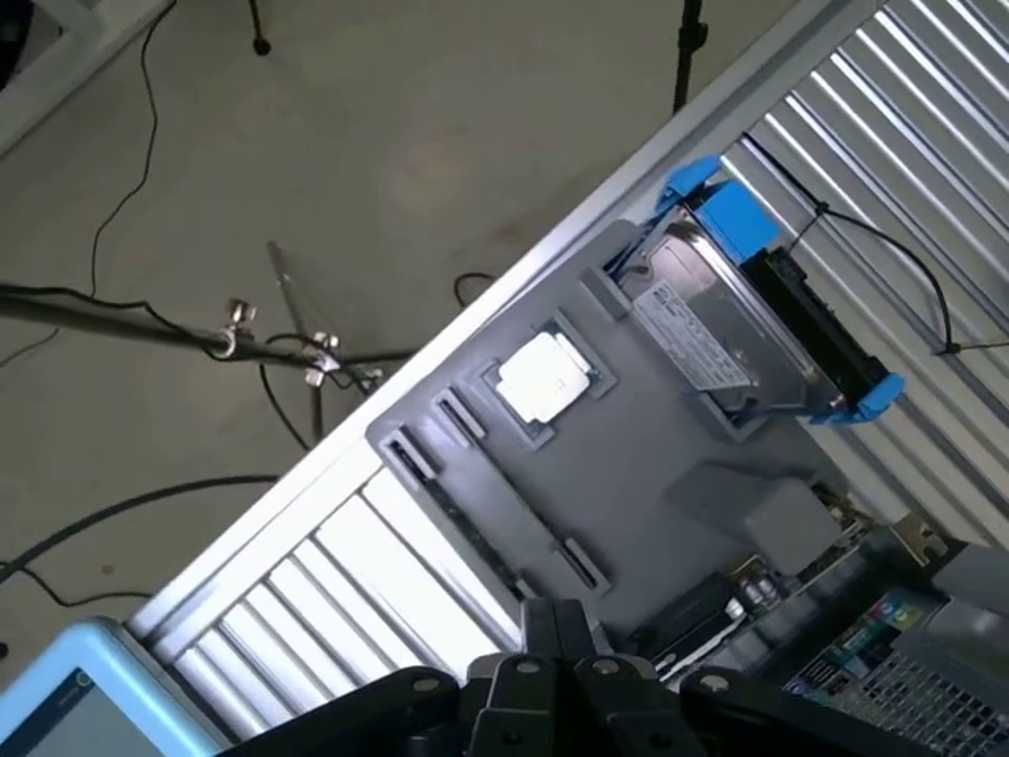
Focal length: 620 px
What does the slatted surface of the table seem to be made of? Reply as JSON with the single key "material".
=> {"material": "metal"}
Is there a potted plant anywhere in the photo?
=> No, there is no potted plant in view.
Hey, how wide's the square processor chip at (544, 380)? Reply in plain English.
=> Looks like 5.3 cm.
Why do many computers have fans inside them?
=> Fans move air through the computer to carry heat away from its parts.
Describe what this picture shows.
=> A gripper's view looks down on a slatted table where a gray tray holds computer parts, with cables and stands on the floor beyond.
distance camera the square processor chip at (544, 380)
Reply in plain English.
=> I'd estimate 35.8 cm.
